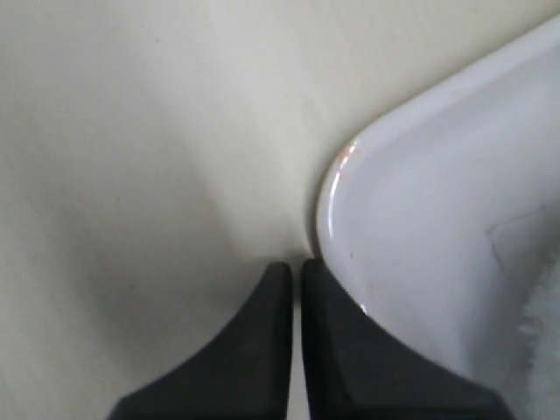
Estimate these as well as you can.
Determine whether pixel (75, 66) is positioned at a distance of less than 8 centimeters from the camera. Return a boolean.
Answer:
False
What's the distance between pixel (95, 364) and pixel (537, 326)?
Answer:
13.7 centimeters
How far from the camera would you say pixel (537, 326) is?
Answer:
14.1 centimeters
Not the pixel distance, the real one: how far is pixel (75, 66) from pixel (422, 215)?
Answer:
10.9 centimeters
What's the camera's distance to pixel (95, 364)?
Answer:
12.5 centimeters
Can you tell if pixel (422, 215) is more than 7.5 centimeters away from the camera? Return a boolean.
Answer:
True
